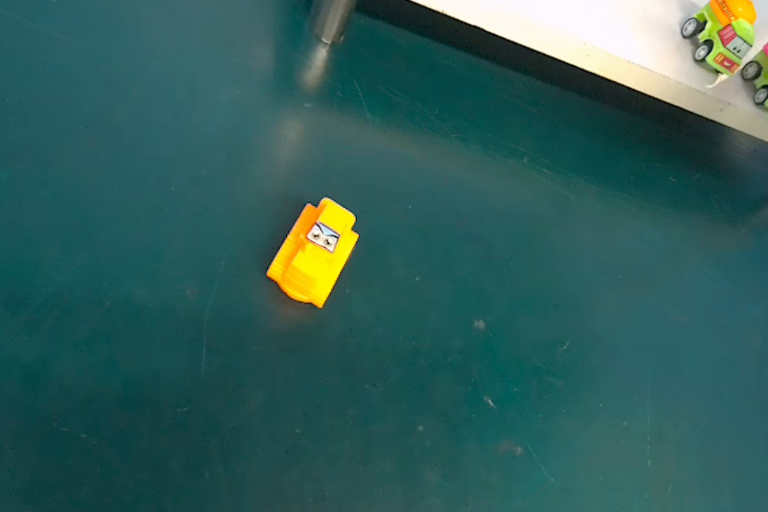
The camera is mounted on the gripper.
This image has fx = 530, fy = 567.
Prompt: How much jaw opening does the orange car require?
Response: 0.028 m

Prompt: If you measured the orange car with a tape, what would you get along its longest side?
Response: 0.045 m

Prompt: From the camera, how far is the orange car?
Response: 0.232 m

